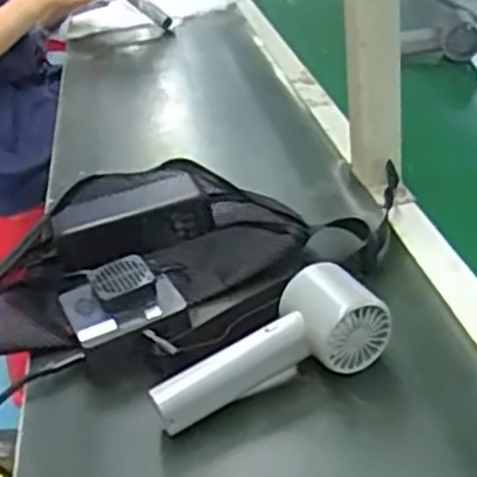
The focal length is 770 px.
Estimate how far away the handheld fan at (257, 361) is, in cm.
50.3
